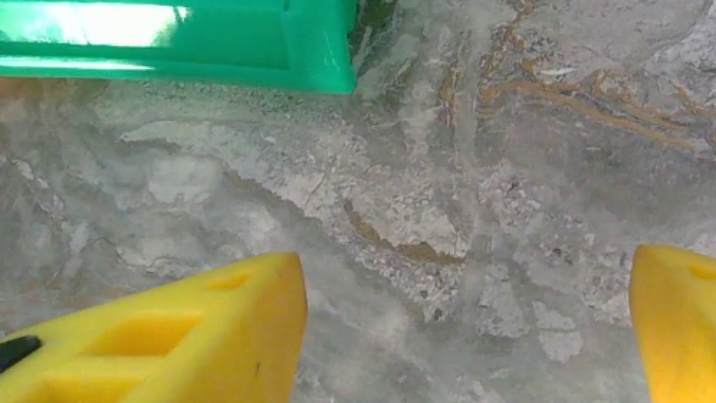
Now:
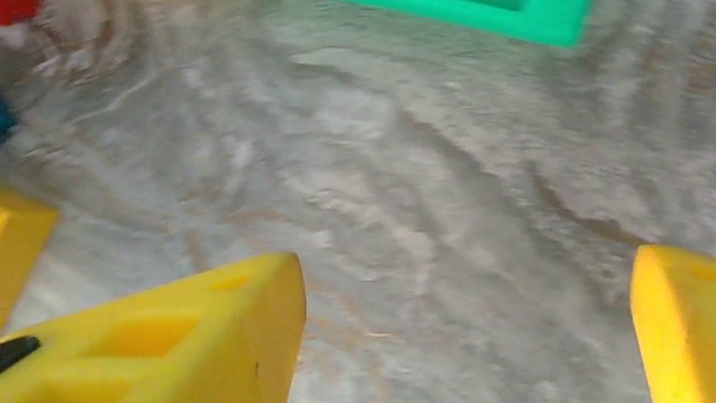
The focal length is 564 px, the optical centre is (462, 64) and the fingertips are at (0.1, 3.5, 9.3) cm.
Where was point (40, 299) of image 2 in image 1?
out of view
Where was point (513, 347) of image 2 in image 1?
[344, 377]
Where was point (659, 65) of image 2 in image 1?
[452, 92]
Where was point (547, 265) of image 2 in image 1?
[369, 294]
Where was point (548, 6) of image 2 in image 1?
[311, 61]
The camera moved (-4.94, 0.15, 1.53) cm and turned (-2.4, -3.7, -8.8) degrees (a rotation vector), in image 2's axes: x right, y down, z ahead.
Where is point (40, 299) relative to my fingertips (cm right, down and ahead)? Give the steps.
In image 1: out of view, so can't triangulate
Estimated depth ≈ 16.8 cm
Right of the camera ≈ -12.7 cm
Down from the camera ≈ 7.1 cm
From the fingertips = (right, down, depth) − fingertips = (-12.7, 7.1, 16.8) − (0.1, 3.5, 9.3) = (-12.8, 3.6, 7.5) cm
Would closing now pinch that exact spot? no
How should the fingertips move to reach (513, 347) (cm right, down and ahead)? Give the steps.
In image 1: (344, 377)
Lens distortion: small
With the camera's turn undone = (344, 377) rotated by (2.4, 3.7, 8.8) degrees = (341, 325)
Parallax in x = 341 − 513 = -172 px
Pixels from centre = 341 − 462 = -121 px
Depth = (focal length × move right − pixels from centre × move ahead) ÷ parallax = (564 × (-4.94) − (-121) × 1.53) ÷ (-172) = (-2786.16 − (-185.13)) ÷ (-172) = -2601.03 ÷ (-172) = 15.1 cm
Right of the camera = (x − centre x) × depth ÷ focal length = (513 − 462) × 15.1 ÷ 564 = 1.4 cm
Down from the camera = (y − centre y) × depth ÷ focal length = (347 − 64) × 15.1 ÷ 564 = 7.6 cm
From the fingertips = (right, down, depth) − fingertips = (1.4, 7.6, 15.1) − (0.1, 3.5, 9.3) = (1.3, 4.1, 5.8) cm
Would closing now pinch that exact spot? no
